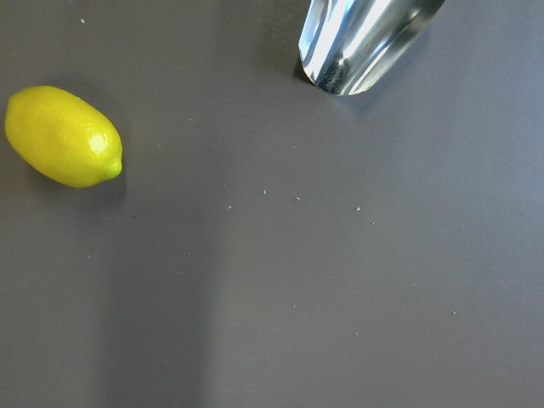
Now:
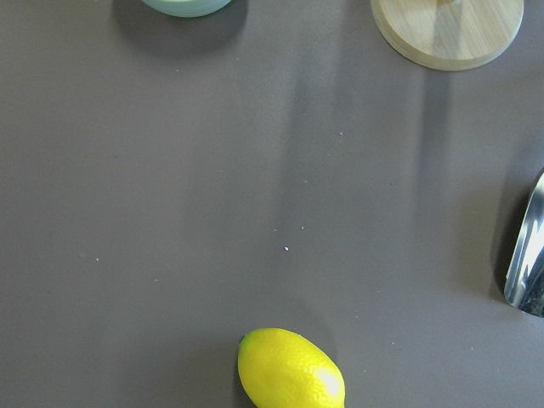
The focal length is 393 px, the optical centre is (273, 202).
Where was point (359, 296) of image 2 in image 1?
[158, 72]
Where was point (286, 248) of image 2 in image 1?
[83, 20]
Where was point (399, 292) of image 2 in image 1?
[200, 69]
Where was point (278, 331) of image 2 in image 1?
[47, 88]
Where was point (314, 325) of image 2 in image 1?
[111, 101]
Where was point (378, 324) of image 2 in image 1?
[177, 100]
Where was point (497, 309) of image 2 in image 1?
[300, 88]
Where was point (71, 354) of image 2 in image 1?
out of view
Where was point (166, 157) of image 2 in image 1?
out of view
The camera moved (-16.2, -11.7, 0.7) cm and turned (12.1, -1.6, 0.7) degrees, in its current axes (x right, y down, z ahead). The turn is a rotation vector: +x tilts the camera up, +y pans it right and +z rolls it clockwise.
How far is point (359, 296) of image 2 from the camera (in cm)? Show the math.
Same point in image 1: (158, 72)
Lens distortion: small
Without the rotation = (158, 72) rotated by (-12.1, 1.6, -0.7) degrees = (174, 161)
Shift in x = 174 - 359 = -185 px
Pixels from centre = 174 - 273 = -99 px
Depth = (focal length * move right - pixels from centre * move ahead) / shift = (393 * (-16.2) - (-99) * 0.7) / (-185) = (-6366.6 - (-69.3)) / (-185) = -6297.3 / (-185) = 34.0 cm
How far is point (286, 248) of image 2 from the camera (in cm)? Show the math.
Same point in image 1: (83, 20)
Lens distortion: small
Without the rotation = (83, 20) rotated by (-12.1, 1.6, -0.7) degrees = (107, 117)
Shift in x = 107 - 286 = -179 px
Pixels from centre = 107 - 273 = -166 px
Depth = (focal length * move right - pixels from centre * move ahead) / shift = (393 * (-16.2) - (-166) * 0.7) / (-179) = (-6366.6 - (-116.2)) / (-179) = -6250.4 / (-179) = 34.9 cm
